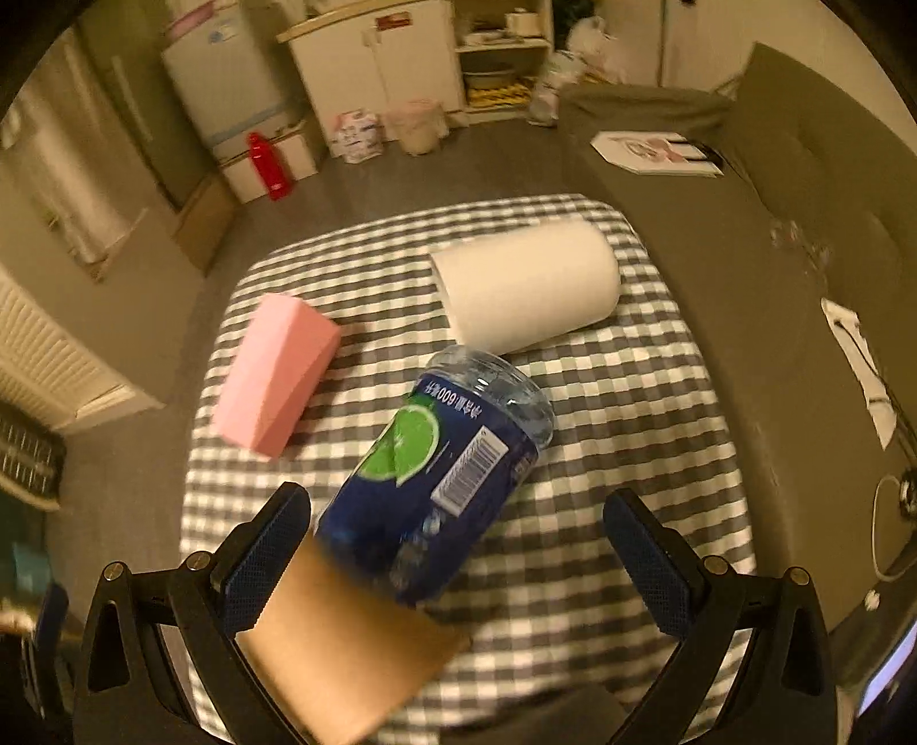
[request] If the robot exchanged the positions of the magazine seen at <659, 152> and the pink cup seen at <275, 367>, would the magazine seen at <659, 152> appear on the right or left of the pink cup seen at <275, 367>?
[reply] left
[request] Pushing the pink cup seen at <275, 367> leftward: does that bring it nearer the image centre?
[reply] no
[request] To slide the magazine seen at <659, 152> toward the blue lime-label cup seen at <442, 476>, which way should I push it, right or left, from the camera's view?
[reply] left
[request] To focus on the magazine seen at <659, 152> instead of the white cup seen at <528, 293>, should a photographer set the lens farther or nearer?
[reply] farther
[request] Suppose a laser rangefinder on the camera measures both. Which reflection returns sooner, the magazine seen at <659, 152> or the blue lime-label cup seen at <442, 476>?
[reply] the blue lime-label cup
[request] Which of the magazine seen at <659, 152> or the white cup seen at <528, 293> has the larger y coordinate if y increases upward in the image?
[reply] the magazine
